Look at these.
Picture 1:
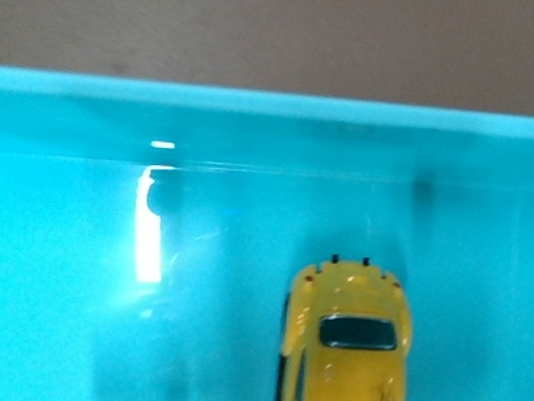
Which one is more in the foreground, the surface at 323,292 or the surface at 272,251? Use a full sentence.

In this photo, of the surface at 323,292 and the surface at 272,251, the one closer to the camera is the surface at 323,292.

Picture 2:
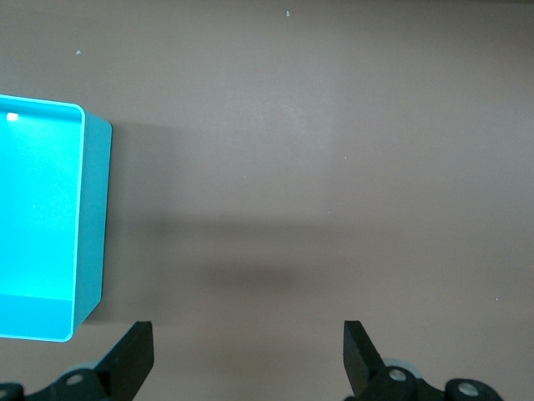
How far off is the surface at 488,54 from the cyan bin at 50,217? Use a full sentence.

The actual distance between the cyan bin at 50,217 and the surface at 488,54 is close to 28.6 inches.

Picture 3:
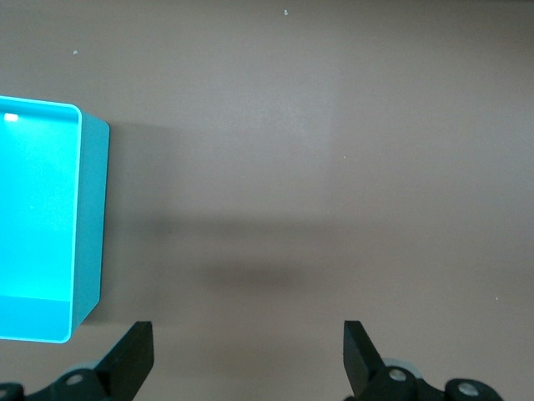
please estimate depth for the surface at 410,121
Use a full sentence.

In camera coordinates, the surface at 410,121 has a depth of 19.9 inches.

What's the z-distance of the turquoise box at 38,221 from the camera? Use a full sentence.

From where the picture was taken, the turquoise box at 38,221 is about 19.8 inches away.

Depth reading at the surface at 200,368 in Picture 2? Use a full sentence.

From where the picture was taken, the surface at 200,368 in Picture 2 is about 22.1 inches away.

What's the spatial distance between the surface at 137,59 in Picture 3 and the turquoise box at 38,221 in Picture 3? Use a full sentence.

From the surface at 137,59 in Picture 3 to the turquoise box at 38,221 in Picture 3 it is 11.6 inches.

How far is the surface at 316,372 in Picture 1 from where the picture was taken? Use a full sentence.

The depth of the surface at 316,372 in Picture 1 is 6.0 inches.

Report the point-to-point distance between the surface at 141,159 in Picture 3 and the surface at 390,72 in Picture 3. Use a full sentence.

Going straight from the surface at 141,159 in Picture 3 to the surface at 390,72 in Picture 3 covers 15.9 inches.

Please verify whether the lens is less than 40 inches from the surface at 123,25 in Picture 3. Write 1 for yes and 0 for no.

1

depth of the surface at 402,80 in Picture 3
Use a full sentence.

The z-distance from the camera to the surface at 402,80 in Picture 3 is 19.4 inches.

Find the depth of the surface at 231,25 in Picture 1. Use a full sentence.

Relative to the camera, the surface at 231,25 in Picture 1 sits at a depth of 7.2 inches.

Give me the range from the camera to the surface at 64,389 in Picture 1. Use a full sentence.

The scene depth at the surface at 64,389 in Picture 1 is 7.2 inches.

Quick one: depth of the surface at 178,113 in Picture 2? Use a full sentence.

The distance from the camera to the surface at 178,113 in Picture 2 is 19.3 inches.

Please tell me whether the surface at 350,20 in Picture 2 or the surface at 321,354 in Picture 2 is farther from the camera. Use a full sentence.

Comparing the surface at 350,20 in Picture 2 with the surface at 321,354 in Picture 2, the object at greater depth is the surface at 321,354 in Picture 2.

